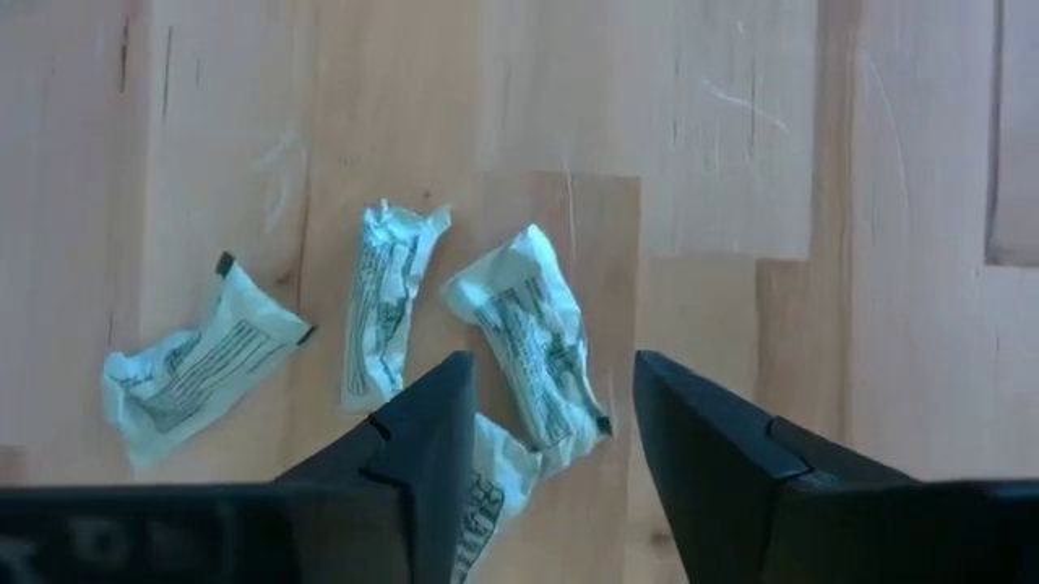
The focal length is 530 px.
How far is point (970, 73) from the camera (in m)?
0.128
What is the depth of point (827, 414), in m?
0.126
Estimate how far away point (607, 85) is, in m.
0.132
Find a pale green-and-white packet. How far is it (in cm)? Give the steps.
Pixel: (179, 383)
Endpoints: (118, 427), (268, 296)
Size in the image = √((268 − 118)² + (427 − 296)²) = 199 px
Actual size ≈ 5.0 cm
Distance from the camera = focal length × actual size / size in the image = 530 × 5.0 / 199 = 13.3 cm
